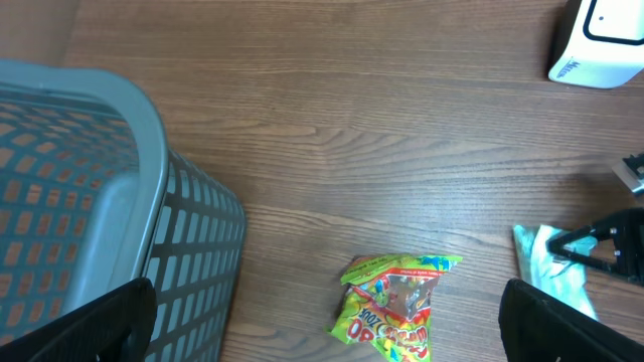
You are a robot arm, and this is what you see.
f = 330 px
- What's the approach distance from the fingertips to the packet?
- 203 mm
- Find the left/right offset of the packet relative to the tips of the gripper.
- right: 71 mm
